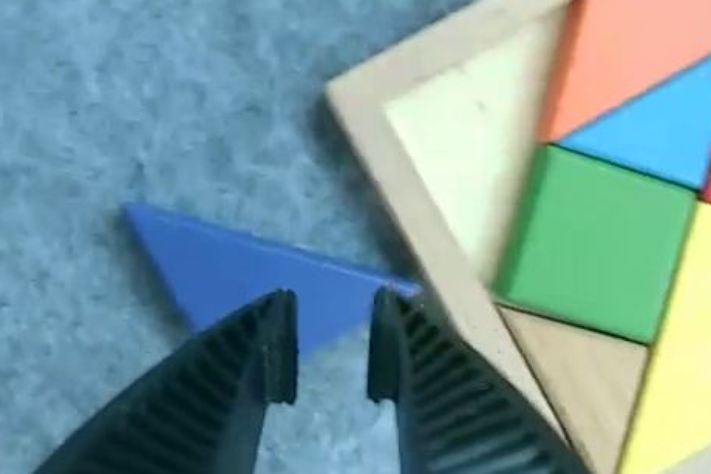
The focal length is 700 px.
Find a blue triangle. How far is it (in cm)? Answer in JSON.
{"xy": [659, 135], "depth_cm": 15.2}
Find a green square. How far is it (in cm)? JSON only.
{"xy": [597, 233], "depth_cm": 15.1}
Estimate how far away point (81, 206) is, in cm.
15.2
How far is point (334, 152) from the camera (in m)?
0.156
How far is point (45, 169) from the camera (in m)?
0.152
